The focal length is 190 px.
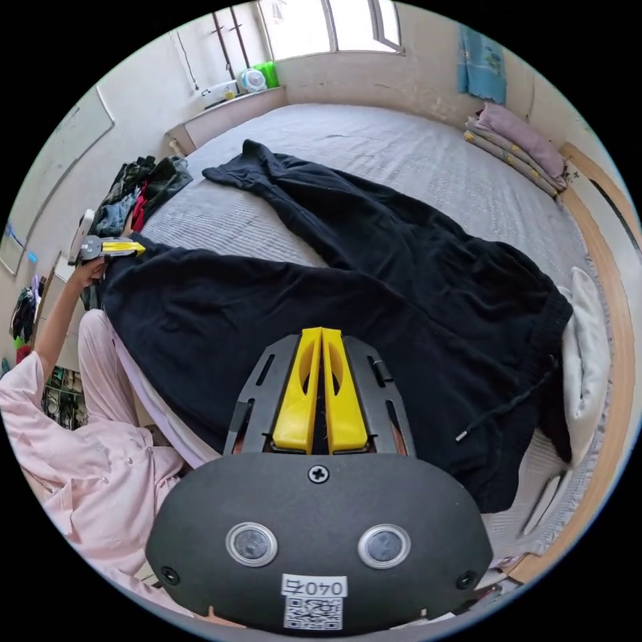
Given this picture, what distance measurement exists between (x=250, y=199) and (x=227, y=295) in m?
0.309

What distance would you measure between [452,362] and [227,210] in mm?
591

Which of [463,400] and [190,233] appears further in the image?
[190,233]

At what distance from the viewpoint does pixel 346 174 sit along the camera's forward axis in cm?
38.8

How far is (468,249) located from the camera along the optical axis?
0.265m

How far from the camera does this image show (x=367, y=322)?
9.60 inches

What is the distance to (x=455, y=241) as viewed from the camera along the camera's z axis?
0.914 feet

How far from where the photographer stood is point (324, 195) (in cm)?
33.0

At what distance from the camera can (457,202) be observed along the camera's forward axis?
14.07 inches

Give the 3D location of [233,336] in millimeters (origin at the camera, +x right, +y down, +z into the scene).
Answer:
(-137, 12, 268)

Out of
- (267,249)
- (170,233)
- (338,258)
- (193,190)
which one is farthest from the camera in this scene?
(193,190)

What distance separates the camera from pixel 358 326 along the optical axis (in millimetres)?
243

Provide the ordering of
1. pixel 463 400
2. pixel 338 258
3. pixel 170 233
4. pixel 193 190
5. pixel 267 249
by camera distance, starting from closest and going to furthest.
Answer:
pixel 463 400 → pixel 338 258 → pixel 267 249 → pixel 170 233 → pixel 193 190

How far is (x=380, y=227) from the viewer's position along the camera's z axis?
0.295m

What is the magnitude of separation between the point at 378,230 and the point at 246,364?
12.10 inches

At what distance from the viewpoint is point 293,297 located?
266 mm

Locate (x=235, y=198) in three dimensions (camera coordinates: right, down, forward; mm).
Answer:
(-244, -363, 418)

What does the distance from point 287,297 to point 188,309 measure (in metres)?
0.201

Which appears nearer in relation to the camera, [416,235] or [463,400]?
[463,400]

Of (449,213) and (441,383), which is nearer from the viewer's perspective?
(441,383)

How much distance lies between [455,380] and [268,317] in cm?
28.0

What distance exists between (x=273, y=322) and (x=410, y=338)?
194 mm

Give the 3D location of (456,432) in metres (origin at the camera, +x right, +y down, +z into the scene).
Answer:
(0.171, 0.132, 0.179)
